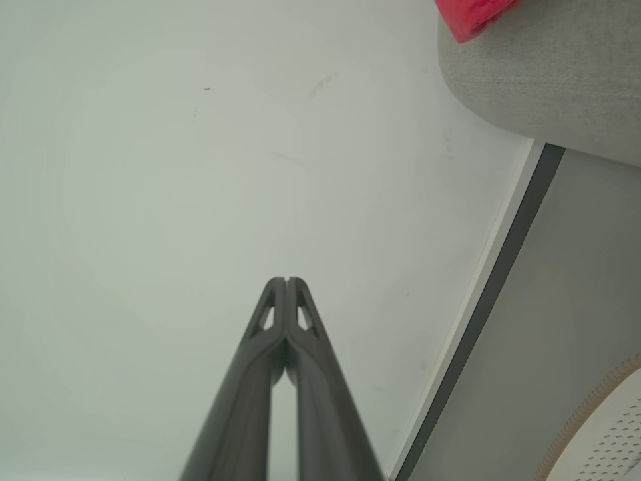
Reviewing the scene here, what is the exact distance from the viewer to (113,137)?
0.485 metres

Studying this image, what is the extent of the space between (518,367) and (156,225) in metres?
0.728

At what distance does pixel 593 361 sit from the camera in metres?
0.498

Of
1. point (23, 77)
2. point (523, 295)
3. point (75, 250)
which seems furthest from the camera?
point (523, 295)

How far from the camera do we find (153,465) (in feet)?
2.633

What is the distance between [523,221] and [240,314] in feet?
1.855

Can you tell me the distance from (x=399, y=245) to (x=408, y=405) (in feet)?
1.464

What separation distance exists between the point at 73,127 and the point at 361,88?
44.3 centimetres

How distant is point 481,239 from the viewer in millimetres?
639

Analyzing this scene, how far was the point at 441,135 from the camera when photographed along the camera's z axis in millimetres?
553

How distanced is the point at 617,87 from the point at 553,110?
0.061 meters

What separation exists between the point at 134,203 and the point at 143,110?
150 mm

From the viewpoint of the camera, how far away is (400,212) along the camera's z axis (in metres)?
0.596

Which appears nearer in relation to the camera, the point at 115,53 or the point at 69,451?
the point at 115,53

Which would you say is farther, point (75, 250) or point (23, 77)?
point (75, 250)

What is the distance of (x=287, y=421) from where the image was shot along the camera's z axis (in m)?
0.752

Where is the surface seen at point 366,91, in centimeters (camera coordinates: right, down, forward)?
(6.7, -22.3, 51.2)

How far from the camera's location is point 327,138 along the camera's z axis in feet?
1.741

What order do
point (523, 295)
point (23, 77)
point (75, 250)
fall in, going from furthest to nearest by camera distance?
point (523, 295) > point (75, 250) > point (23, 77)

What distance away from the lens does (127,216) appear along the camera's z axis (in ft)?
1.755

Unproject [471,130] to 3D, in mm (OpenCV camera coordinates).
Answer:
(239, -175, 556)

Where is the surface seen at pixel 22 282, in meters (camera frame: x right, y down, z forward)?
(-0.569, 0.078, 0.552)

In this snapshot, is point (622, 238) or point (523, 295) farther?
point (523, 295)
